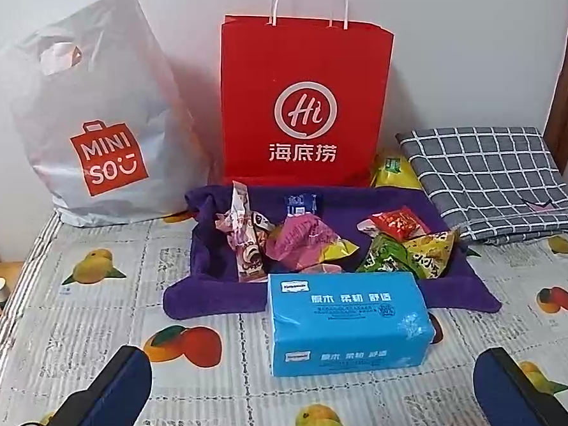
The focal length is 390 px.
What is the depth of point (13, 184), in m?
0.583
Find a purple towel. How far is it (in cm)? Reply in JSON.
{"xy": [214, 289], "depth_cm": 40.1}
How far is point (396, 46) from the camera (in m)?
0.596
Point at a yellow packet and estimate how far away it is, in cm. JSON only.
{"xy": [391, 171], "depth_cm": 61.9}
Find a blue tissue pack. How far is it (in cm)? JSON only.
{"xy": [331, 324], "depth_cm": 34.4}
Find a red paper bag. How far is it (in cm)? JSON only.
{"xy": [303, 87], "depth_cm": 48.6}
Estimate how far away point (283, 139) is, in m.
0.531
